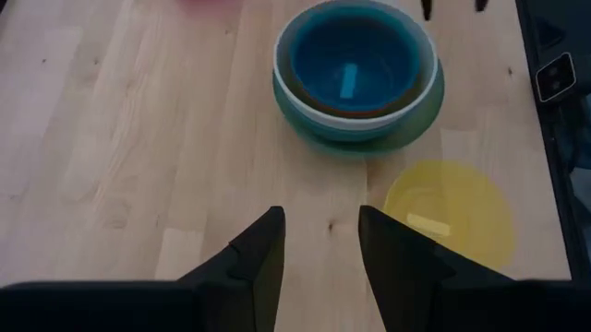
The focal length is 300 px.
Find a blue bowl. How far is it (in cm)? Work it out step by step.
Location: (354, 50)
Edges: (290, 59), (418, 59)
Size in pixels = 418 - 290 = 128 px
Real size ≈ 12.3 cm
Depth = focal length × real size / size in pixels = 300 × 12.3 / 128 = 28.8 cm
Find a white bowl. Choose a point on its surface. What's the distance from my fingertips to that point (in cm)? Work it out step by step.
Where the fingertips would meet: pixel (325, 221), depth ≈ 11.0 cm
White bowl: pixel (343, 124), depth ≈ 25.6 cm
Ahead = object depth - fingertip depth = 25.6 - 11.0 = 14.6 cm
Right of the fingertips ≈ 3.0 cm
Down from the fingertips ≈ -5.8 cm
Total distance = √(ahead² + right² + down²) = √(14.6² + 3.0² + (-5.8)²) = 16.0 cm
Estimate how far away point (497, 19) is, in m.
0.411
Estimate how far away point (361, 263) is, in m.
0.311
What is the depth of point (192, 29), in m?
0.412
